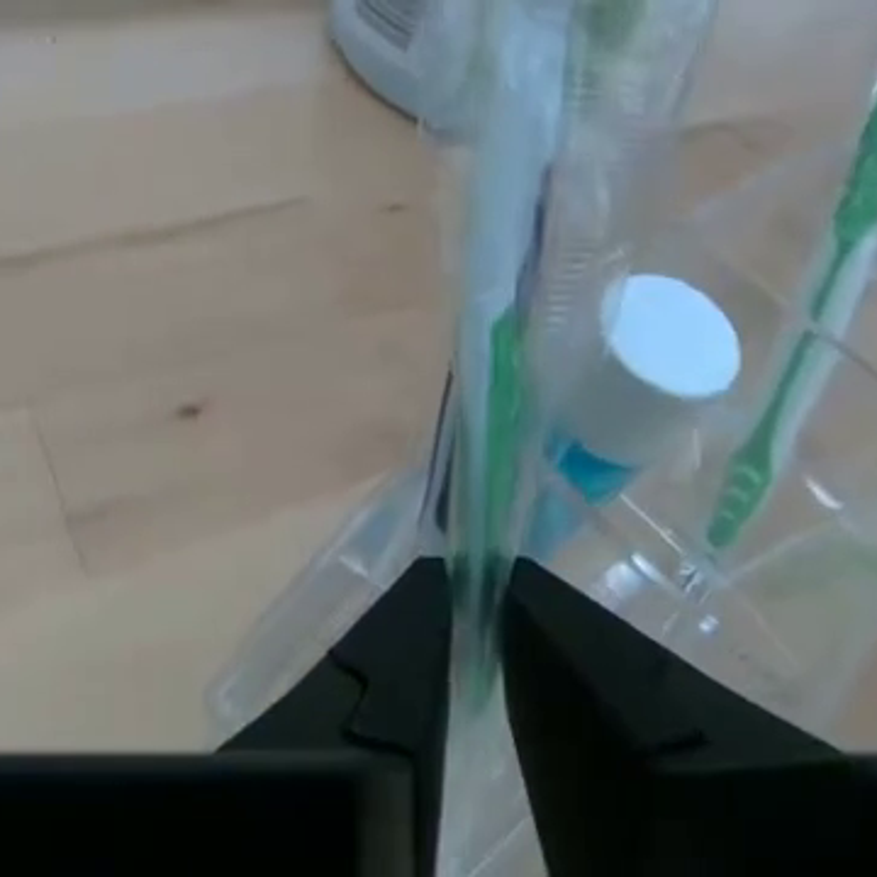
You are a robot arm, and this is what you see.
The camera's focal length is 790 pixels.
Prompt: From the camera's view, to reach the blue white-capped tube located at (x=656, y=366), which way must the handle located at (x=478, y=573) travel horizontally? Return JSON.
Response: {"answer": "right"}

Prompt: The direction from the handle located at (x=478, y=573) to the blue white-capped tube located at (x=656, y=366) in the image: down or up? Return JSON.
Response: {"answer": "up"}

